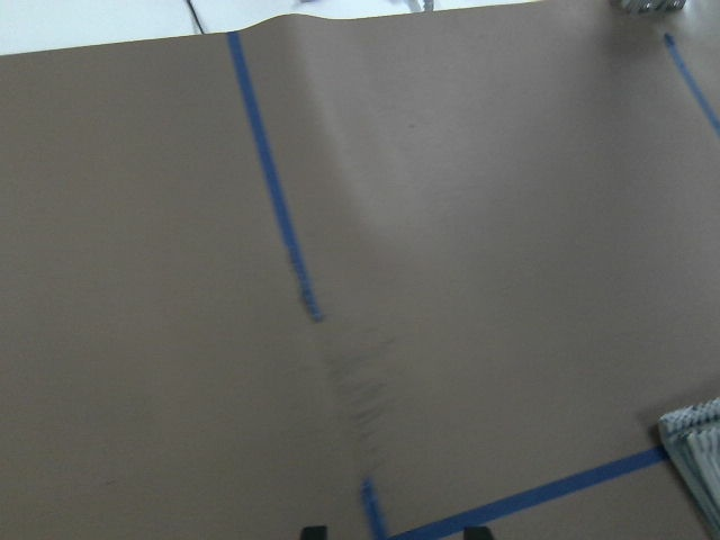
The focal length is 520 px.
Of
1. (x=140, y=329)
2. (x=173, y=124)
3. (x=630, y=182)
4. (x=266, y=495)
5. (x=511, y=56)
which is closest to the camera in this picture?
(x=266, y=495)

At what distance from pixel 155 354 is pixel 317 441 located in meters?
0.12

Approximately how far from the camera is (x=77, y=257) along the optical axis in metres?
0.35

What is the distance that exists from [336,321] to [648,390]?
0.23 metres

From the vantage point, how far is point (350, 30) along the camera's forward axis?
0.45m

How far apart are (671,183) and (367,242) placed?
0.873 feet

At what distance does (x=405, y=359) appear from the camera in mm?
355

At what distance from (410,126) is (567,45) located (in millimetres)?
182

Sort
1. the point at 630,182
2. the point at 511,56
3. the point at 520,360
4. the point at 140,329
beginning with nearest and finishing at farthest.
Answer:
the point at 140,329, the point at 520,360, the point at 630,182, the point at 511,56

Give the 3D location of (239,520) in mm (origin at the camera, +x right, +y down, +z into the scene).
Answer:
(-71, 145, 307)

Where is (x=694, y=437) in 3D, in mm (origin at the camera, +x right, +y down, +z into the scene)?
(224, 110, 349)

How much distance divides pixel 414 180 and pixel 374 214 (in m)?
0.04

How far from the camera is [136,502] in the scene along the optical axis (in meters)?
0.30

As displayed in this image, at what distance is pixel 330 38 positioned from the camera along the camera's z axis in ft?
1.46

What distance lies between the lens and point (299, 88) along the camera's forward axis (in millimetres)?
422

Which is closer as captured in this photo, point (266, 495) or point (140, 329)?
point (266, 495)

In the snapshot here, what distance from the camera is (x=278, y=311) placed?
0.35 m

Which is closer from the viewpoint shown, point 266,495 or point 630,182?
point 266,495

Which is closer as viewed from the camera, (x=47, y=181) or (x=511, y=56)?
(x=47, y=181)

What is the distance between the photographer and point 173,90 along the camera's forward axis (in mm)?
406

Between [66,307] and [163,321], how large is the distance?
0.06 metres

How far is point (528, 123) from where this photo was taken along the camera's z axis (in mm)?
440

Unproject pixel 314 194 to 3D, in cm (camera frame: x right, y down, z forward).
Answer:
(-3.4, -5.9, 39.0)
